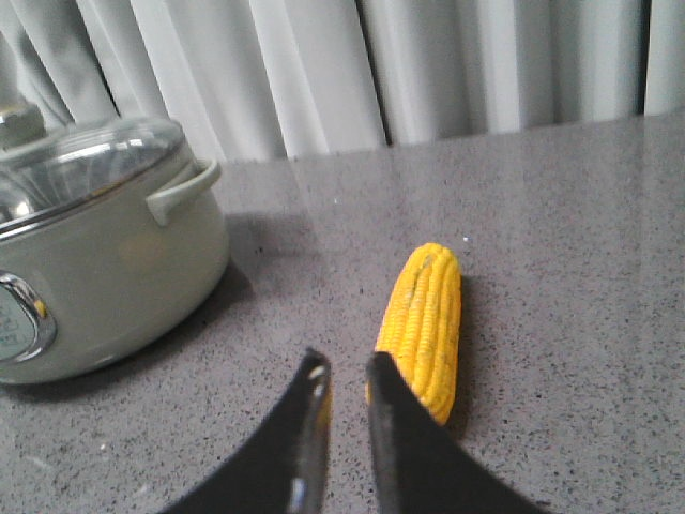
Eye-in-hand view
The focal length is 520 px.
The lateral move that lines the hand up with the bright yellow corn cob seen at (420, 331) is 4.4 cm right.
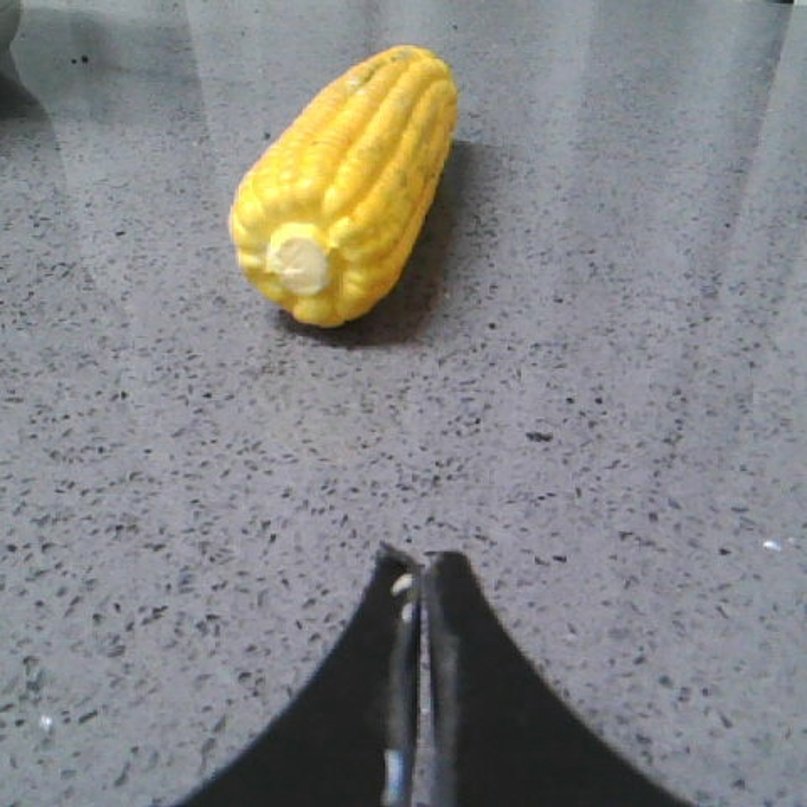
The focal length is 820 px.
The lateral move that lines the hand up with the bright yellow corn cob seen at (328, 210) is 2.3 cm left.
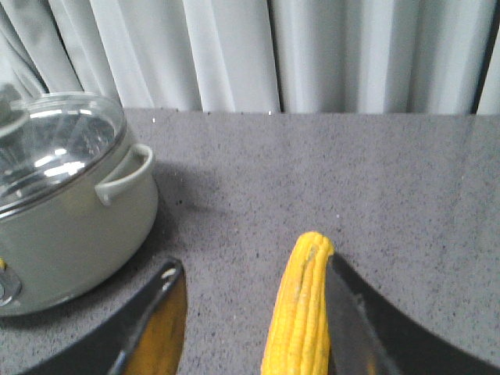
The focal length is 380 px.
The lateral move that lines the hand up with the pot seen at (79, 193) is 14.9 cm left.
